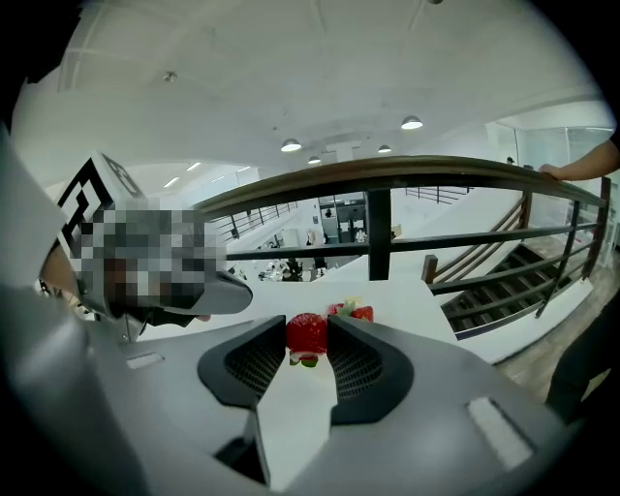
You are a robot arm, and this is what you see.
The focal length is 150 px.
Say how far the spot at pixel x=334, y=148 is from the strawberry at x=307, y=331. Reply in plain English.
=> approx 5.80 m
Say how far the spot at pixel x=216, y=125 is from the spot at pixel x=281, y=123. Reply in plain English.
=> approx 1.66 m
Say how far the spot at pixel x=327, y=127 is from the spot at pixel x=327, y=157. Reply in plain English.
=> approx 1.52 m
Say how far the spot at pixel x=323, y=253 is from the spot at pixel x=411, y=146. Reply in plain English.
=> approx 5.65 m
Please report the distance between the lens and the strawberry at x=307, y=331. Reply in plain English.
=> 0.09 m or so.
